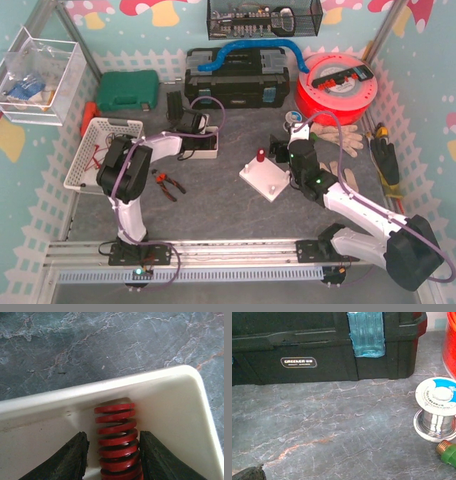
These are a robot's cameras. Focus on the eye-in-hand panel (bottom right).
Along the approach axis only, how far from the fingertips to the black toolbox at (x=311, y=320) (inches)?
The black toolbox at (x=311, y=320): 9.3 inches.
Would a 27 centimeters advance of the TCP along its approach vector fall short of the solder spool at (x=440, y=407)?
no
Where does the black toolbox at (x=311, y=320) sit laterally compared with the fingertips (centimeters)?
Estimate: 7.2 centimeters to the left.
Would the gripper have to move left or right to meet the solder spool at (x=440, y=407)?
It's right for the solder spool at (x=440, y=407).
